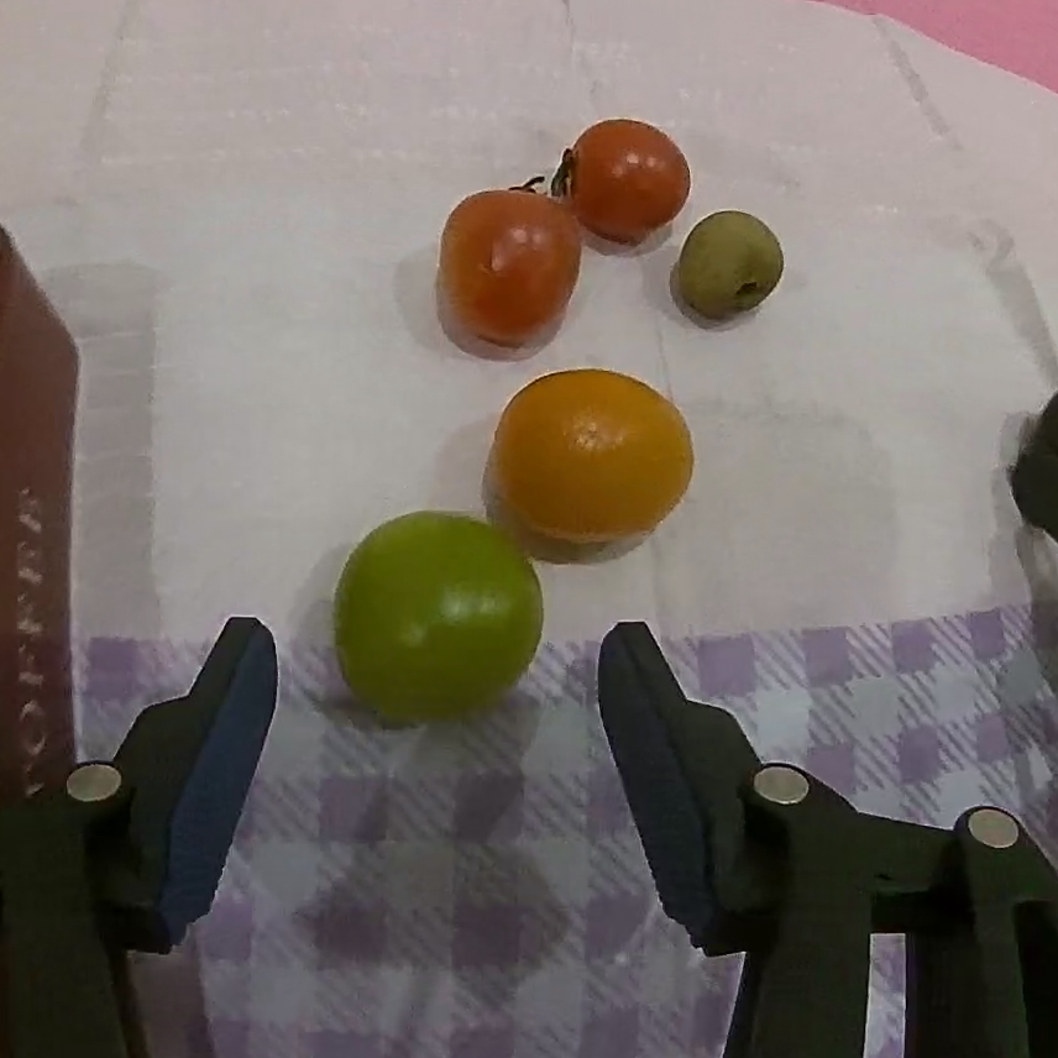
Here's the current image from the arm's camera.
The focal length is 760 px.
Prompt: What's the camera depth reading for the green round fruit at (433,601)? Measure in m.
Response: 0.118

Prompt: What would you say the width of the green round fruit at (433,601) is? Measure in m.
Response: 0.034

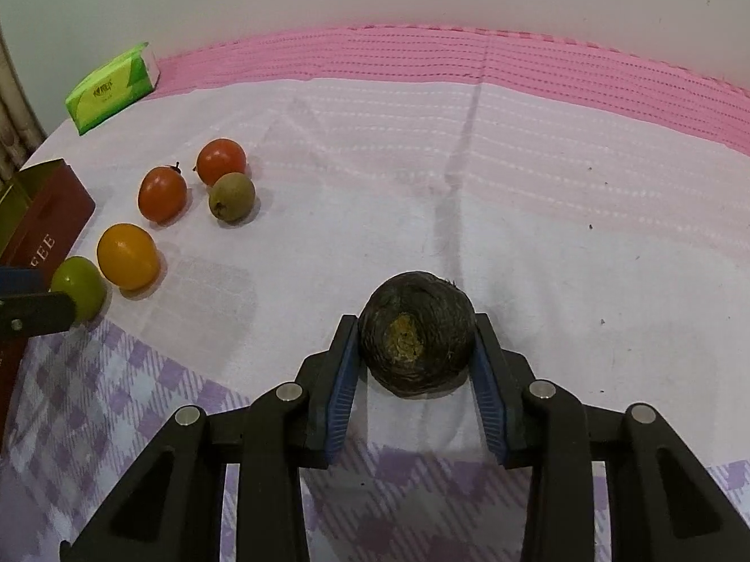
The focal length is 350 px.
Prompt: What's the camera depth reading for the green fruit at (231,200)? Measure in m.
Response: 0.159

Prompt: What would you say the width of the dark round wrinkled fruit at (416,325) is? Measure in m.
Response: 0.037

